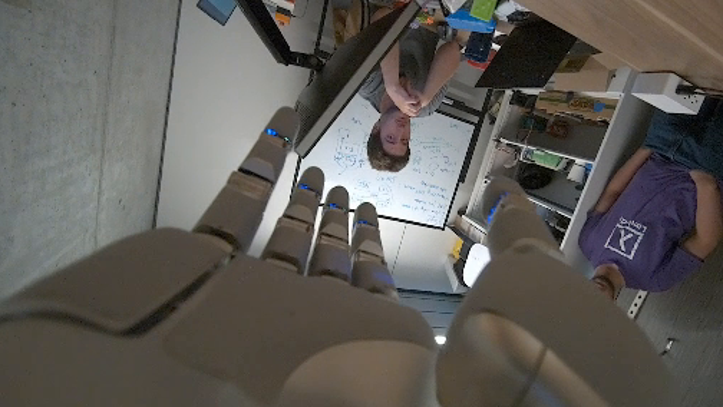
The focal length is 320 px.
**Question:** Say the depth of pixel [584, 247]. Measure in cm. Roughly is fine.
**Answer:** 150 cm

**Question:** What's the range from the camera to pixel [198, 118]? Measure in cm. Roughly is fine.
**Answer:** 216 cm

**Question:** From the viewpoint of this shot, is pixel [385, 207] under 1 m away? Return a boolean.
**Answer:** False

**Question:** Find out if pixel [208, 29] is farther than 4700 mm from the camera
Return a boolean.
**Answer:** False

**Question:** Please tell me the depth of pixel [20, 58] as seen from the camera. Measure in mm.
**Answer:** 871 mm

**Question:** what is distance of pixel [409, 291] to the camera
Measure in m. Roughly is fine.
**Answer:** 2.62 m

